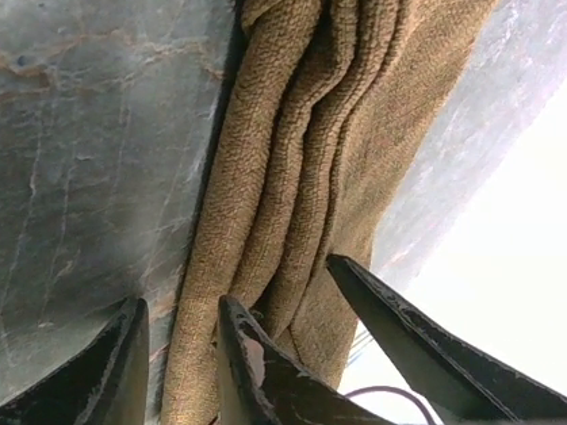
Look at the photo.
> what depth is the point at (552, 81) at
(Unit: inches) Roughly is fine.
Roughly 24in
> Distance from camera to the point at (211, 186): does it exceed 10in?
Nope
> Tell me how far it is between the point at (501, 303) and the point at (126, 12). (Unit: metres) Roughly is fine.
Roughly 0.74m
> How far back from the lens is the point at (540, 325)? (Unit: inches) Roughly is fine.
Roughly 29in
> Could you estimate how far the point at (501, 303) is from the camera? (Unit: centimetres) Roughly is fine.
Roughly 76cm
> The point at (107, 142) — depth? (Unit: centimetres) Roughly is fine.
Roughly 10cm
